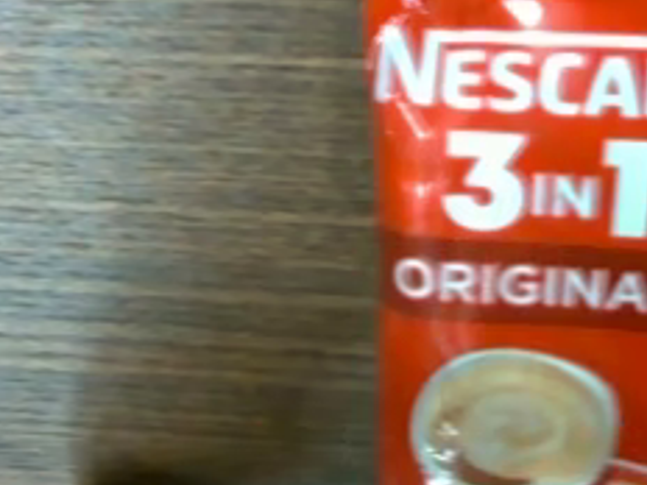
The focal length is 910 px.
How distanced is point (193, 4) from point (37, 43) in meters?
0.016

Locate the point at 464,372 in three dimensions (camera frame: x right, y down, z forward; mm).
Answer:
(13, 12, 82)

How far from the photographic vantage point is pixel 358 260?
0.091 meters

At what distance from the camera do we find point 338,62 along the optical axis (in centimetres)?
8.4

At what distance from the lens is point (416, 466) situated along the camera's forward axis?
87 mm

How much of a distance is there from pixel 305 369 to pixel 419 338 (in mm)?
18

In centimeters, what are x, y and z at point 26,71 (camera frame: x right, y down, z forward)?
(-2.8, -1.6, 9.0)

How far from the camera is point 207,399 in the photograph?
100mm

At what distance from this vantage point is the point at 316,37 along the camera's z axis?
8.3 centimetres

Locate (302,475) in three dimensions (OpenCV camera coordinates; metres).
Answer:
(-0.002, 0.025, 0.101)

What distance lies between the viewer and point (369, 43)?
77 millimetres

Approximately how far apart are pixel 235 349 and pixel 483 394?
0.092ft

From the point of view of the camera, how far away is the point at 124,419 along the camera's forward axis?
4.03 inches

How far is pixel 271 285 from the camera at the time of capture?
93mm

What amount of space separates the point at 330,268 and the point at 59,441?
3.8 cm

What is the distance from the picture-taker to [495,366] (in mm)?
80

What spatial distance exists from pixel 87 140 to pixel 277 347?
0.028 metres
